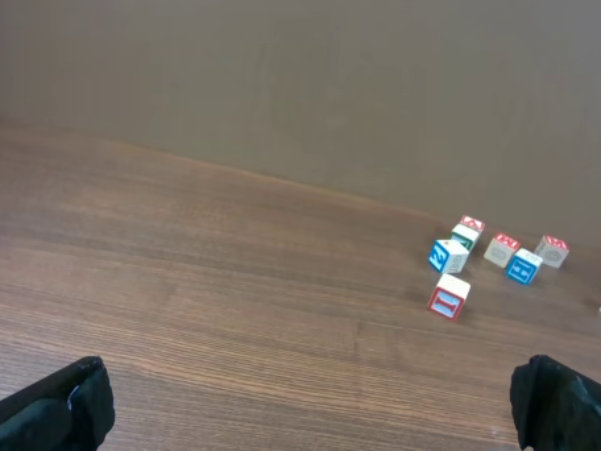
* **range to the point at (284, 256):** 18.0in
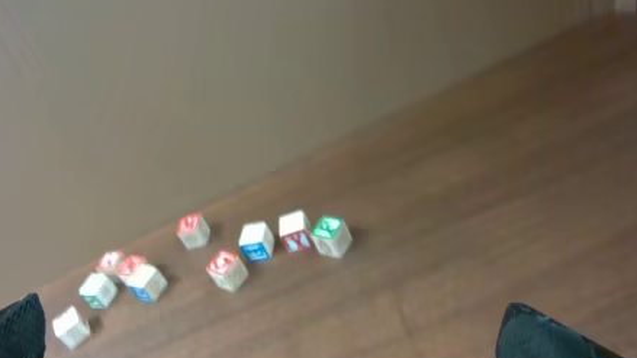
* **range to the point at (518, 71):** 26.2in
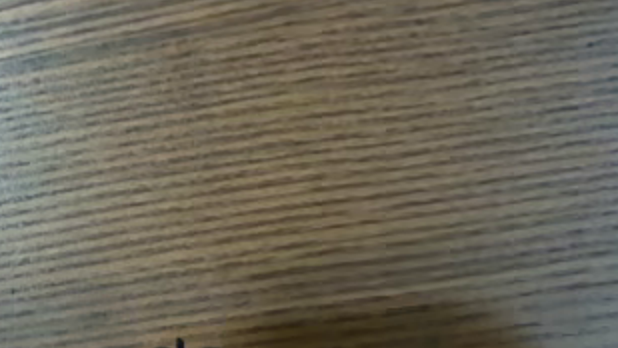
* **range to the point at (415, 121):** 4.5in
